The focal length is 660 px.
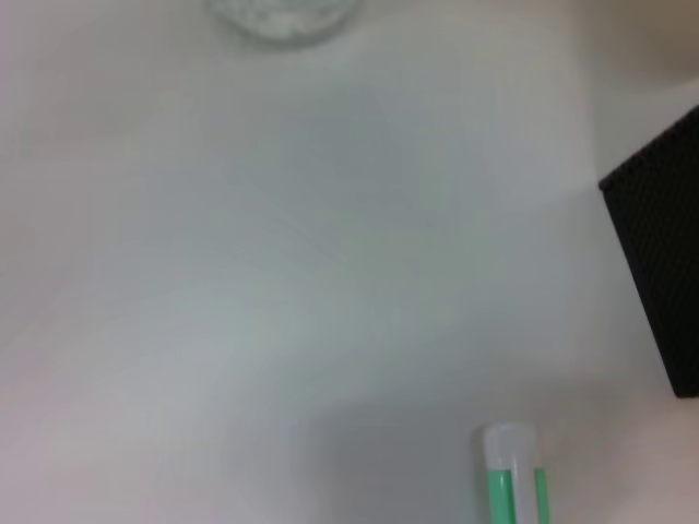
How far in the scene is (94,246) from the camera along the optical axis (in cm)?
19.3

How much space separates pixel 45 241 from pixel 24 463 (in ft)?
0.201

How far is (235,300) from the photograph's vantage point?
0.194m

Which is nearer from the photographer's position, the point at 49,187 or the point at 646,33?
the point at 49,187

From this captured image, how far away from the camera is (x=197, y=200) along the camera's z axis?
0.656 ft

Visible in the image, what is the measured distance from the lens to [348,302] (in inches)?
7.77

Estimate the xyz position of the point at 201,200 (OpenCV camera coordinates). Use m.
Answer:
(-0.047, -0.019, 0.200)

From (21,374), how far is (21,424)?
1.3cm

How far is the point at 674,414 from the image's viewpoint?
0.656 ft

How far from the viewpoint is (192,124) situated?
20.6 cm

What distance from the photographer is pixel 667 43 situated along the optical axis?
232 mm

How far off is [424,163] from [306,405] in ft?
0.276

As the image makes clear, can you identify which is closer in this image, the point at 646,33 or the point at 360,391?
the point at 360,391

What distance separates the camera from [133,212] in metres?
0.197

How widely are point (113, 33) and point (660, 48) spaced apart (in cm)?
18.3

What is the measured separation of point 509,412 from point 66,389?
0.412 ft

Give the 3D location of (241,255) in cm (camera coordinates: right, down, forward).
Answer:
(-3.4, -0.2, 19.8)

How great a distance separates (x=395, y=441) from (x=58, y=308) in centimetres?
10.3

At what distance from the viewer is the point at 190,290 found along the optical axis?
193 millimetres

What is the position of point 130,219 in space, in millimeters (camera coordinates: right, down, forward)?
(-67, -13, 196)

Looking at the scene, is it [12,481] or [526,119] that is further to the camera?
[526,119]
